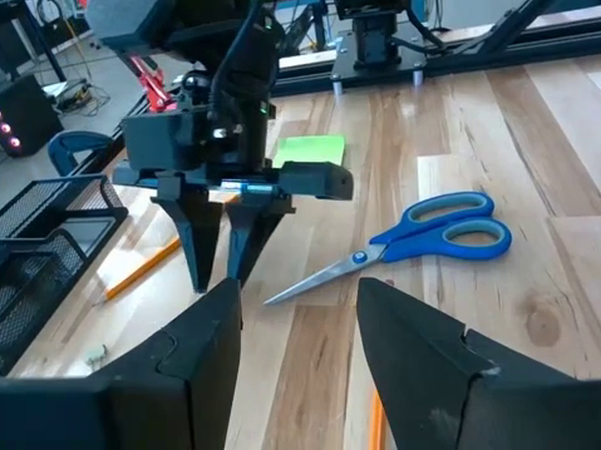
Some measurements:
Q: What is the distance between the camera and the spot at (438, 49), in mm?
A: Around 561 millimetres.
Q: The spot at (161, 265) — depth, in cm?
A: Around 36.3 centimetres.
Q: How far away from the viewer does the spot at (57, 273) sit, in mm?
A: Around 346 millimetres.
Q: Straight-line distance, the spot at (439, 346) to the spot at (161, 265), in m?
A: Around 0.330 metres.
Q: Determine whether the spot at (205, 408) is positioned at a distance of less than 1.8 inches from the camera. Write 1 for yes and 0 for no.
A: 0
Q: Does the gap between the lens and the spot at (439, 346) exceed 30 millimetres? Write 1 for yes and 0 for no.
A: 1
